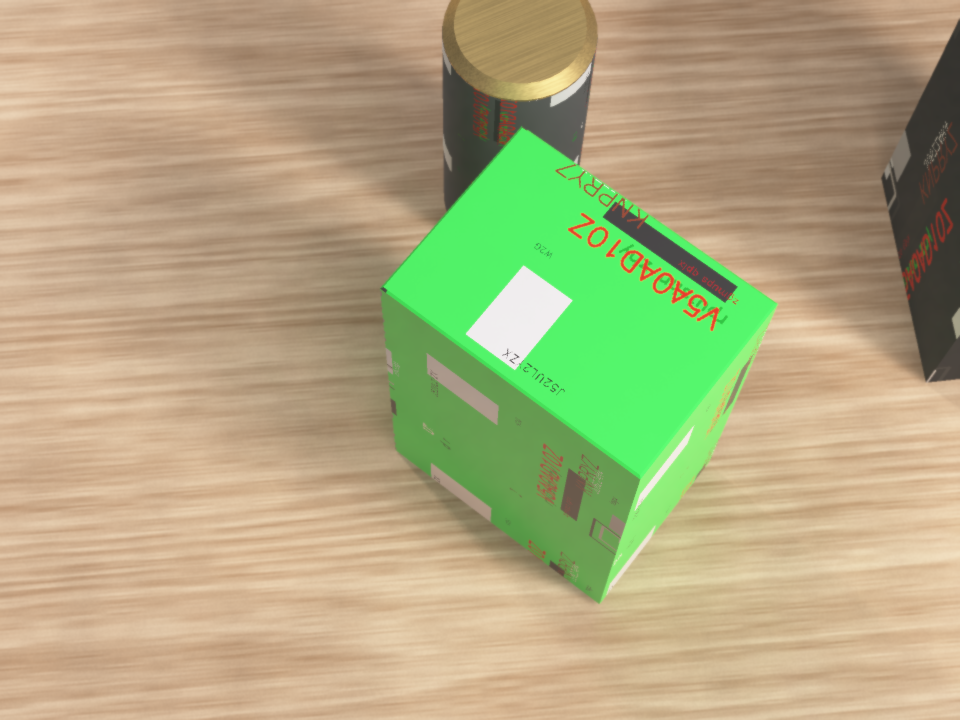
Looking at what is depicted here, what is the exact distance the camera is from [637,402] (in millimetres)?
536

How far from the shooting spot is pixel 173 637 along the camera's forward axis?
0.670 metres

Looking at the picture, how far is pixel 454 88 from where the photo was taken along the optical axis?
622 millimetres

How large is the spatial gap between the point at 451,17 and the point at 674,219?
161 millimetres

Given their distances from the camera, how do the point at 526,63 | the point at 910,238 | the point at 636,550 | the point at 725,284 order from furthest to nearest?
the point at 910,238 > the point at 636,550 > the point at 526,63 > the point at 725,284

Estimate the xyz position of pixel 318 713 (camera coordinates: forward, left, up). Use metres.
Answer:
(0.661, 0.059, -0.129)

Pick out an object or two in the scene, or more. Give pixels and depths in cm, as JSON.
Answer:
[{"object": "box", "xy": [564, 360], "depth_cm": 54.0}]

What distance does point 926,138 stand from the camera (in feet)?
2.220

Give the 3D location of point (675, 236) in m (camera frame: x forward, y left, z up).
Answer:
(0.555, -0.060, 0.038)

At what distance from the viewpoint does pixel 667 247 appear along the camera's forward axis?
1.818 ft

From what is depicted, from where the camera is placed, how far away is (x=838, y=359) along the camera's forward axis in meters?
0.713

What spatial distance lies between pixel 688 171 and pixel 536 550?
17.5 centimetres

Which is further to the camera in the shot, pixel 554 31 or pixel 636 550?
pixel 636 550

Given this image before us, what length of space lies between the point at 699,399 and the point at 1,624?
0.953 feet

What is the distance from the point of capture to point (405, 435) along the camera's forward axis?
668 millimetres

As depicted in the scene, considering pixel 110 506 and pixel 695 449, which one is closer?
pixel 695 449

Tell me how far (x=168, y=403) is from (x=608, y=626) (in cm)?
19.0

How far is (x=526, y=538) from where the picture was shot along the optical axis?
67.0cm
